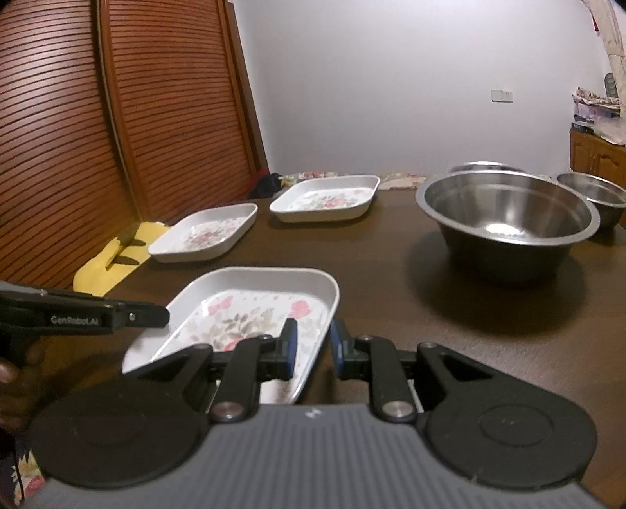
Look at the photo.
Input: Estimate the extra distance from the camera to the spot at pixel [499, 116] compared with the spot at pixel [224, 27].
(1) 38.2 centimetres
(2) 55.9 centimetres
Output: 2
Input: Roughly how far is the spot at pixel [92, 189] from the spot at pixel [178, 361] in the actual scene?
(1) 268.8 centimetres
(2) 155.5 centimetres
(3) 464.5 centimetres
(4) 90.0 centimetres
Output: 4
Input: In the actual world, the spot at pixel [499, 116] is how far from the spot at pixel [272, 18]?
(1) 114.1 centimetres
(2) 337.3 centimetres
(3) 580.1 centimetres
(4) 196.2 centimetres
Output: 4
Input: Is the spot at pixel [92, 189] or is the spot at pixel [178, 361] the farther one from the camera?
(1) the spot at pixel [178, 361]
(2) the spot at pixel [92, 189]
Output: 2
